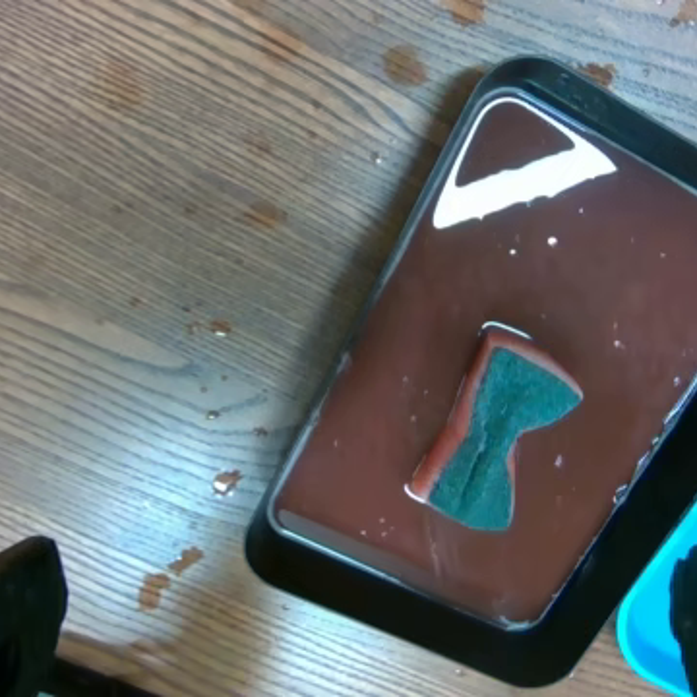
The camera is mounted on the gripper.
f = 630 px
fingers to the black tray seen at (529, 657) forward along the gripper's axis: 16.9 centimetres
the sponge seen at (519, 393) side relative to gripper (left/right): right
forward gap from the fingertips along the tool axis to the sponge seen at (519, 393): 18.9 centimetres
the black tray seen at (529, 657) lateral offset from jaws: 8.9 centimetres right
hand-cam up/down offset from the gripper's centerline to the black tray seen at (529, 657): 23.6 centimetres down
